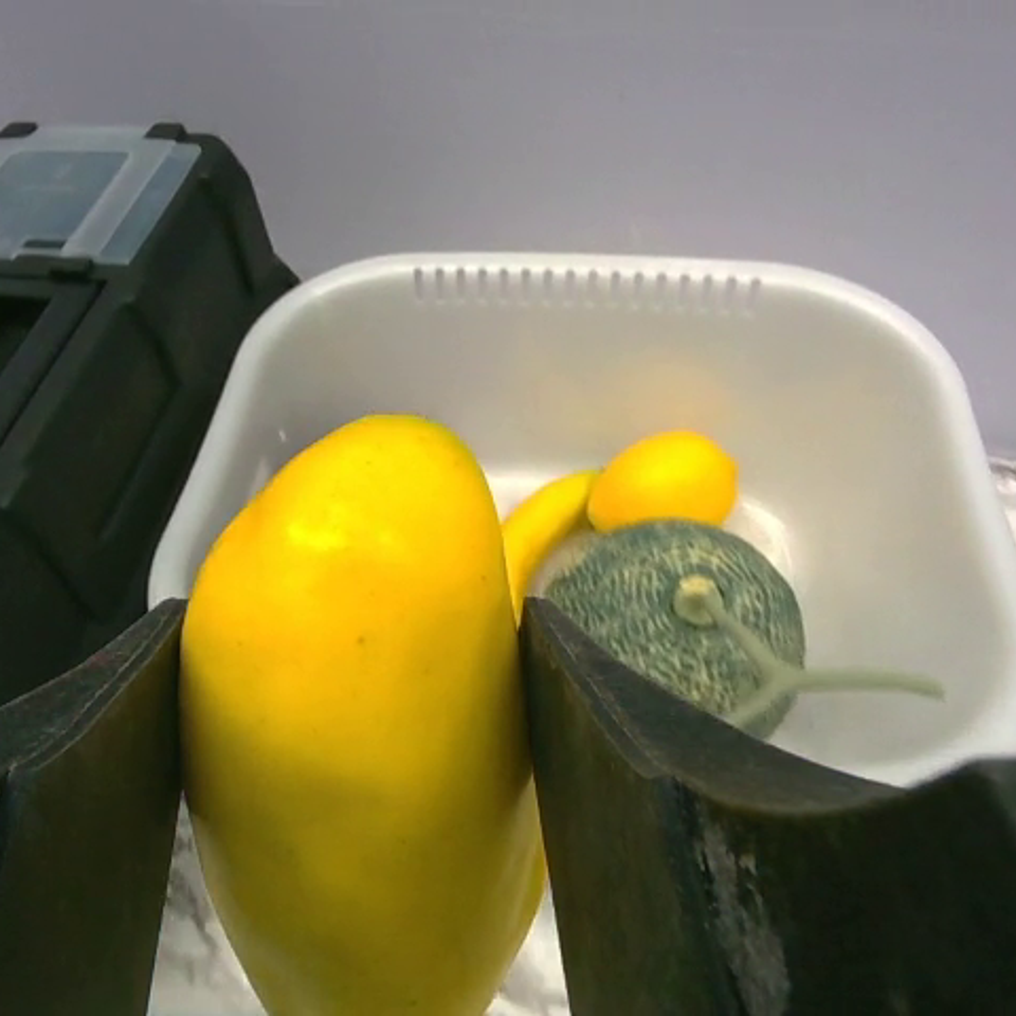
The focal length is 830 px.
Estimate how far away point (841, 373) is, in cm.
41.7
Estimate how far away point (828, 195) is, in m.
0.44
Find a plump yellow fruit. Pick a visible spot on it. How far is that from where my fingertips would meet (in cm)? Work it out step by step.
Where the fingertips would meet: at (363, 622), depth ≈ 14.9 cm
Plump yellow fruit: at (360, 799), depth ≈ 10.9 cm
Ahead = object depth − fingertip depth = 10.9 − 14.9 = -4.0 cm
Right of the fingertips ≈ 0.1 cm
Down from the fingertips ≈ 1.8 cm
Total distance = √(ahead² + right² + down²) = √((-4.0)² + 0.1² + 1.8²) = 4.4 cm
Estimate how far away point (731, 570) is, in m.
0.36
